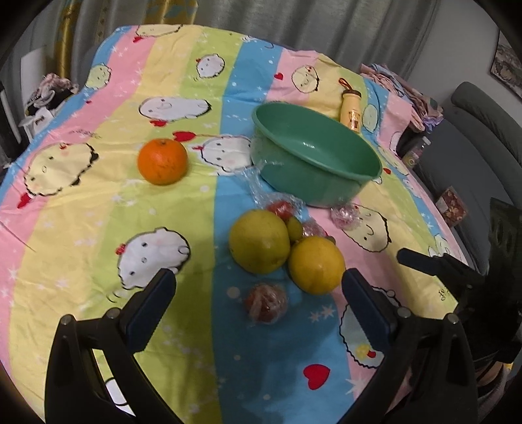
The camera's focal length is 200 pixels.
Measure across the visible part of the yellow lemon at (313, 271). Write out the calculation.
True span ≈ 5.2 cm
Edge pixels: (306, 292), (326, 238)
Span in the image = √((326 − 306)² + (292 − 238)²) = 58 px
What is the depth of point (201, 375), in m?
0.108
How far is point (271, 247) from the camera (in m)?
0.161
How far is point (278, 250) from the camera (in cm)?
16.4
